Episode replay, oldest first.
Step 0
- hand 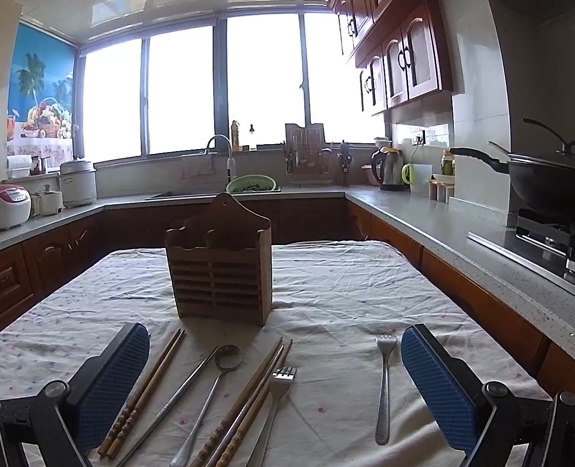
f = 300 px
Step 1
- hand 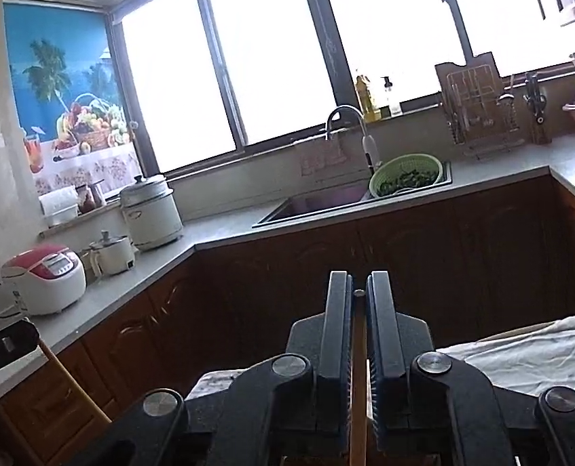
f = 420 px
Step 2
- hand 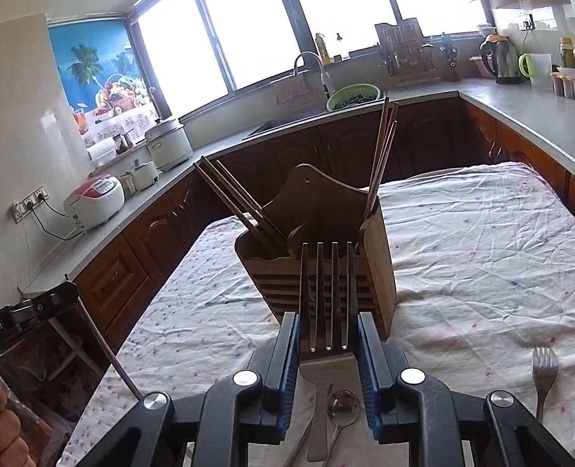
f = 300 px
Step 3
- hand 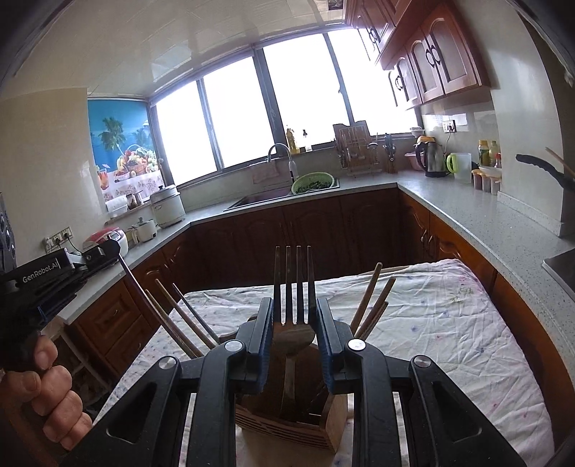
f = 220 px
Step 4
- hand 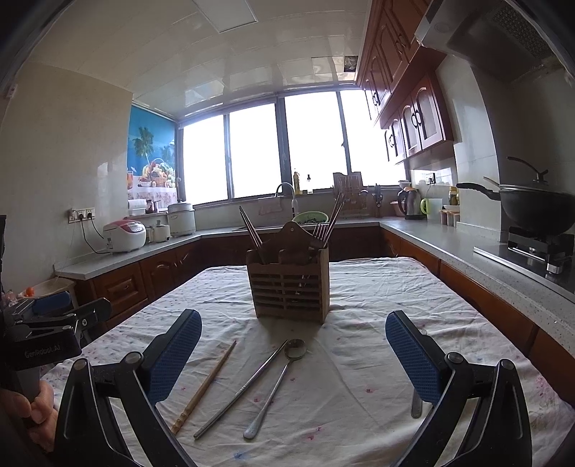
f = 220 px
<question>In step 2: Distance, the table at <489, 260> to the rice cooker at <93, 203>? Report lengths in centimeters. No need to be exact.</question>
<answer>146 centimetres</answer>
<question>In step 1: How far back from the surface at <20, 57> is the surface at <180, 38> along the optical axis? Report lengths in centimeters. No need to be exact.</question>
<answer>60 centimetres</answer>
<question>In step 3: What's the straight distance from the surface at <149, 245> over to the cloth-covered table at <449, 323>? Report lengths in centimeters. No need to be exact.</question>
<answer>146 centimetres</answer>
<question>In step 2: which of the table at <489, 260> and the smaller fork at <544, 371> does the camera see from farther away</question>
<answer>the table</answer>
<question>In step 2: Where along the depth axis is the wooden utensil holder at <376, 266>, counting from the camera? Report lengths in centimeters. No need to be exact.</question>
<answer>27 centimetres</answer>
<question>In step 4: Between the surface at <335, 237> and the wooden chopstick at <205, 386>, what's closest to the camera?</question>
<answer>the wooden chopstick at <205, 386></answer>
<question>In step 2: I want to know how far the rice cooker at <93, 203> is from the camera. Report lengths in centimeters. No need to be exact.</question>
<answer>119 centimetres</answer>
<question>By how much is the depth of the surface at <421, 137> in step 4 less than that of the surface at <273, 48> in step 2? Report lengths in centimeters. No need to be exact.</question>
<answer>82 centimetres</answer>
